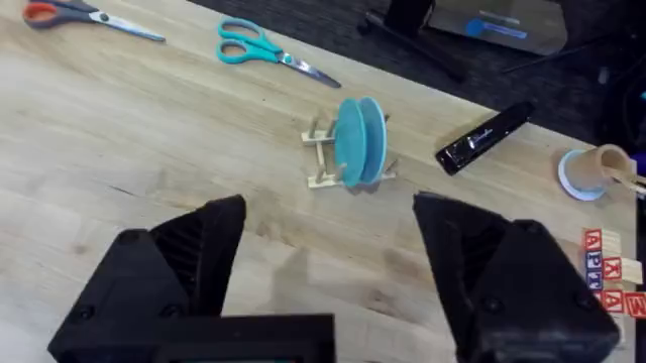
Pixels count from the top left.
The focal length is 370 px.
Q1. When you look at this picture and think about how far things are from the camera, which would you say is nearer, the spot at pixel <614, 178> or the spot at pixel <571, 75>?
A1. the spot at pixel <614, 178>

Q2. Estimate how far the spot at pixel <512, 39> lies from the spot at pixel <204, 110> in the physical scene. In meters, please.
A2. 1.69 m

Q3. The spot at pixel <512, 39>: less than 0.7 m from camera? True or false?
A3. false

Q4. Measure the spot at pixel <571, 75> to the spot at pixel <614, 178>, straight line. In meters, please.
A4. 1.59 m

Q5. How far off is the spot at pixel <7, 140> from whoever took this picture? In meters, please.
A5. 0.48 m

